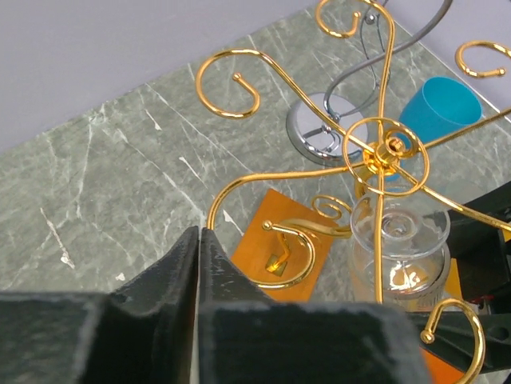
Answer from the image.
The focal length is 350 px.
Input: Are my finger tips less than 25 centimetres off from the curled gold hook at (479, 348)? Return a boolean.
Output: True
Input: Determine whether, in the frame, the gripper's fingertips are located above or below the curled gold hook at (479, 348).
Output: Above
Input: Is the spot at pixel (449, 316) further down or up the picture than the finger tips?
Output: Down
